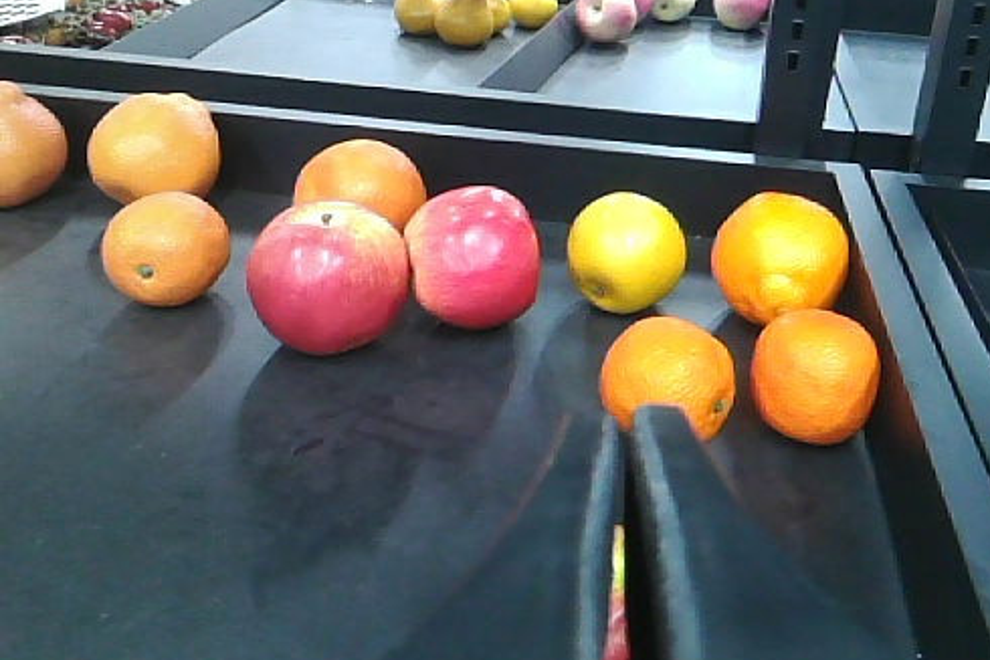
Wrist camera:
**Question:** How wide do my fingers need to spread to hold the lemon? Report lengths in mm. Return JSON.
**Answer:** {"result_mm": 81}

